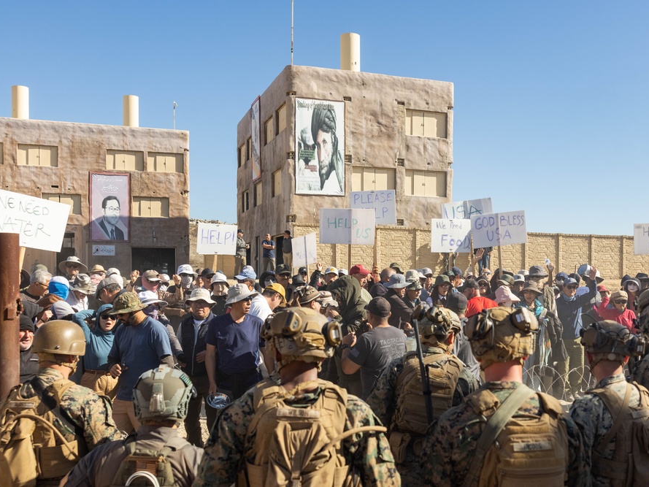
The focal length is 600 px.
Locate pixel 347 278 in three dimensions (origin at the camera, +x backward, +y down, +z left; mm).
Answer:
(-9283, 542, -350)

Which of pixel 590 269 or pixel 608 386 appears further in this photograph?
pixel 590 269

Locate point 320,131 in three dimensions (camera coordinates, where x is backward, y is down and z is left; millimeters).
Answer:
(-25702, -4826, 157)

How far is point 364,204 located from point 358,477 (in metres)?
15.8

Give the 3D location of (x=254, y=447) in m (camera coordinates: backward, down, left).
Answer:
(-2.70, 0.92, 0.32)

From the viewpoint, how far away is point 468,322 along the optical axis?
319cm

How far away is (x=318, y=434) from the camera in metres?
2.65

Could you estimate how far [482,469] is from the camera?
2976 mm

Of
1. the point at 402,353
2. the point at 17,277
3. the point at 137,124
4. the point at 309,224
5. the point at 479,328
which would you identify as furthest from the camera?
the point at 137,124

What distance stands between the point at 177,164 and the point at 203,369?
26075 mm

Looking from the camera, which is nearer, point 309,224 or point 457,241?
point 457,241

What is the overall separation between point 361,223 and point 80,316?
1024cm

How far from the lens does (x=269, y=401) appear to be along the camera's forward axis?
271cm

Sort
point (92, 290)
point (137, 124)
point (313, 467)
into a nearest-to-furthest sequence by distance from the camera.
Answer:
1. point (313, 467)
2. point (92, 290)
3. point (137, 124)

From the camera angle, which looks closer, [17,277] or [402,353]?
[17,277]

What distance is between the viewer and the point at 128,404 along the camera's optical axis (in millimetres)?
5742

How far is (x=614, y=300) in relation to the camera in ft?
32.4

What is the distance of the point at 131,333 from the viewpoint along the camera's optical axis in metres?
6.08

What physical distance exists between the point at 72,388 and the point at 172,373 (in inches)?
32.6

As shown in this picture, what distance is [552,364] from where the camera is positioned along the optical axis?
10.7 metres

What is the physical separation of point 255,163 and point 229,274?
244 inches

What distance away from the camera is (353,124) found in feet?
86.4

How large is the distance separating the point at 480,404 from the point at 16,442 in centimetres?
265
